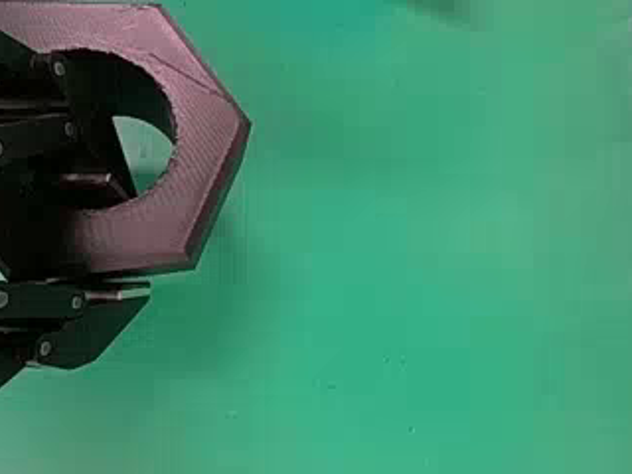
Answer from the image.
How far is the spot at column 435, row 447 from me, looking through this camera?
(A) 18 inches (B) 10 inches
B
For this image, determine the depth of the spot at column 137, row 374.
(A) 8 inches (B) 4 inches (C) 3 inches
A
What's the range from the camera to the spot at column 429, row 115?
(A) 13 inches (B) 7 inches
A
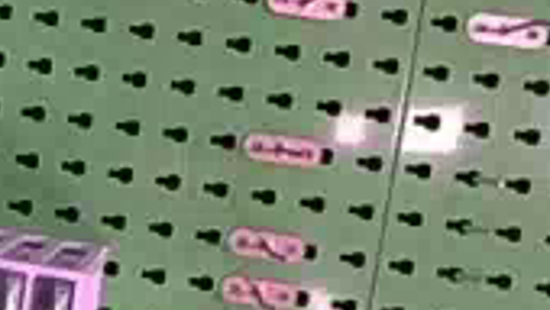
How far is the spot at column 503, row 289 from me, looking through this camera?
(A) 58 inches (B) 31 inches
B
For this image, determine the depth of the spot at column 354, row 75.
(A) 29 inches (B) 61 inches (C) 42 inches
A
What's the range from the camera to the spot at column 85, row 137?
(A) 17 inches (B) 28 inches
B
